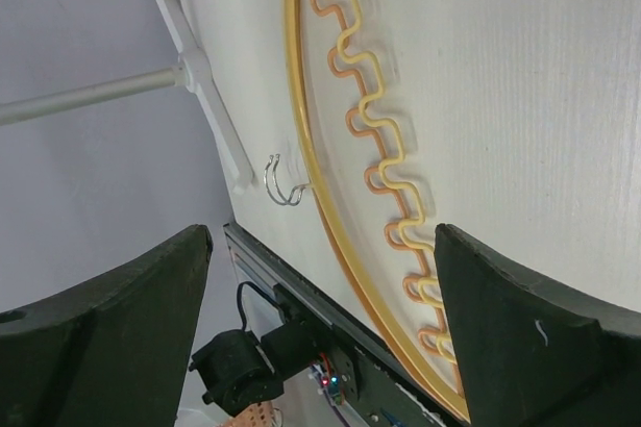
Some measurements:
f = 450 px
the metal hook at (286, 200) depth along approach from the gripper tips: 236 mm
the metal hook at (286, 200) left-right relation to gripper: left
